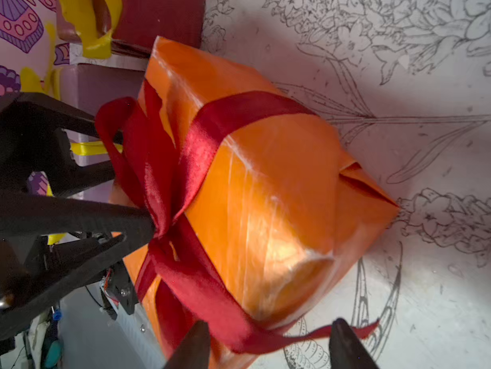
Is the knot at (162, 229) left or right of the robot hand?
The knot at (162, 229)? left.
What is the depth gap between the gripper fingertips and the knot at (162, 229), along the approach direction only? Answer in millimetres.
Estimated 42 mm.
